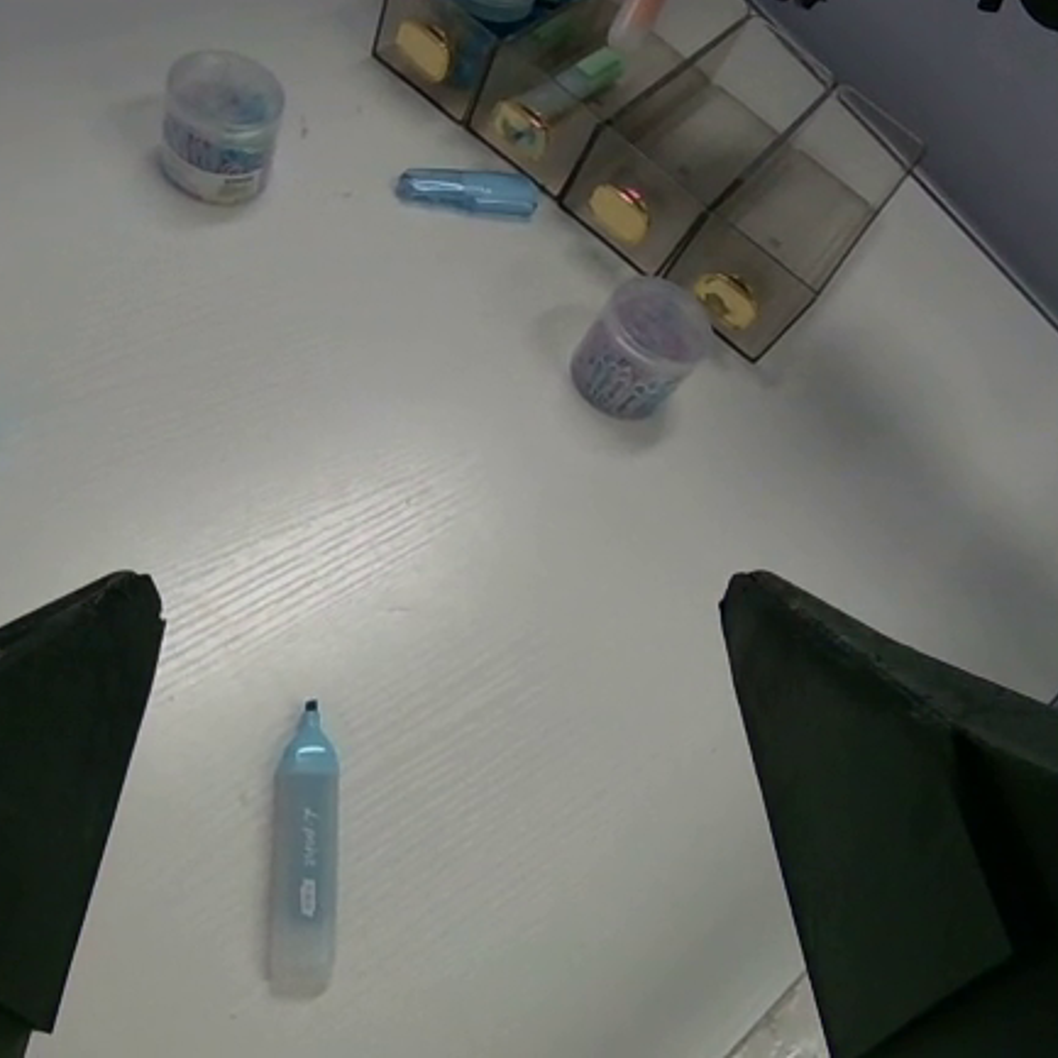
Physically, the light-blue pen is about 4.1 in in length.
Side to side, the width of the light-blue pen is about 0.9 in.
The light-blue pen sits 13.5 in from the camera.
